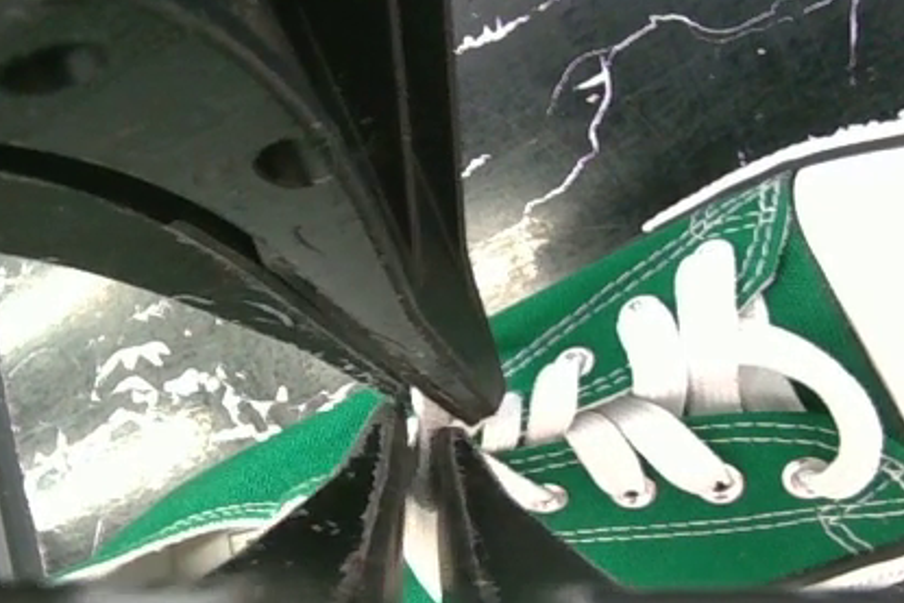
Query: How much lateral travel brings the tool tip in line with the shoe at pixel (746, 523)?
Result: 0.066 meters to the right.
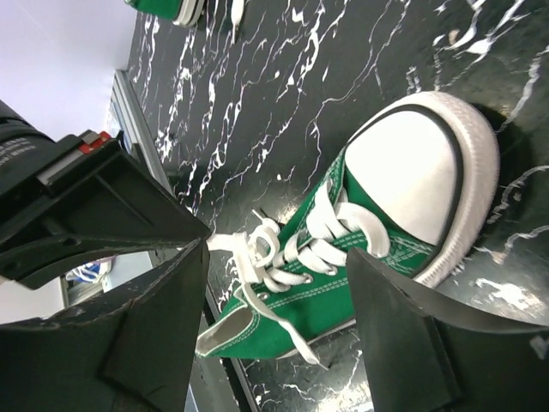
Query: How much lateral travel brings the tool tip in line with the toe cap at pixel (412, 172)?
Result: 0.065 meters to the right.
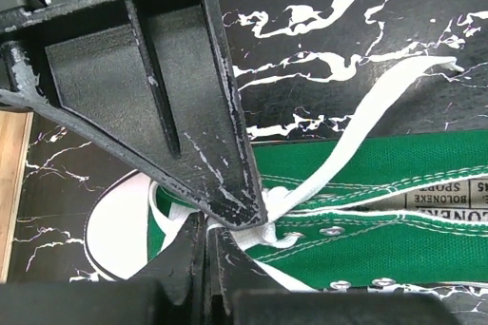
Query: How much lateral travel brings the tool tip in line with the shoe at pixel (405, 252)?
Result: 0.074 meters to the right.
